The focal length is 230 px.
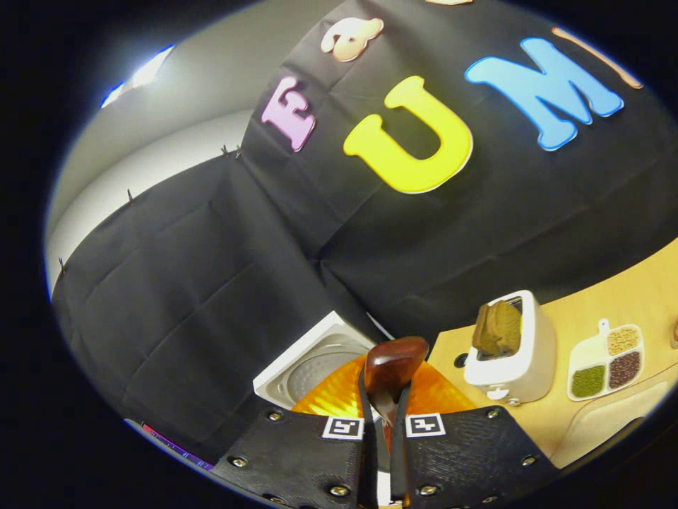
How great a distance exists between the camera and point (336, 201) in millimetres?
730

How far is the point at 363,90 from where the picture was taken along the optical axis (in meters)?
0.465

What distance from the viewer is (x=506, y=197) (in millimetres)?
399

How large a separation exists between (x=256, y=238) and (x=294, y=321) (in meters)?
0.432

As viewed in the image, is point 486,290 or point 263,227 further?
point 263,227

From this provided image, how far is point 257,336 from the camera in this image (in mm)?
1015

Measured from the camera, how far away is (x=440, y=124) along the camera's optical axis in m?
0.402

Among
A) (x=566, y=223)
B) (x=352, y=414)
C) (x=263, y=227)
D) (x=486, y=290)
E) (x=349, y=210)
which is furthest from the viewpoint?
(x=263, y=227)

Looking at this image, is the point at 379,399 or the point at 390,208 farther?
the point at 390,208

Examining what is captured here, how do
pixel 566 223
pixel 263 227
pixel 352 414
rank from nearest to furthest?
pixel 352 414, pixel 566 223, pixel 263 227

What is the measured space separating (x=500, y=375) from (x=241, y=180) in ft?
3.648

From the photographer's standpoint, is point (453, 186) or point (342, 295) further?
point (342, 295)

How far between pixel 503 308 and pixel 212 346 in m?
1.144

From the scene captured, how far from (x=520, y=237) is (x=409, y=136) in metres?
0.395

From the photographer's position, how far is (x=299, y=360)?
37.0 cm

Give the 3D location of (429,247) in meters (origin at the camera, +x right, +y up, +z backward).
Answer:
(0.255, 0.022, -0.605)

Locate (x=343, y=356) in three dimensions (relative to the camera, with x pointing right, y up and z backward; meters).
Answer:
(0.001, -0.204, -0.366)

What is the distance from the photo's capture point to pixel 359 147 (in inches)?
22.25

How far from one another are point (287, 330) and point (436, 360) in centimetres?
67.8

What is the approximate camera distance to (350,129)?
55.8cm

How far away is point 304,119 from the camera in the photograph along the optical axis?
0.638m

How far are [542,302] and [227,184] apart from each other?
4.361 ft

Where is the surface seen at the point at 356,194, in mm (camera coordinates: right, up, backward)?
(48, 206, -672)
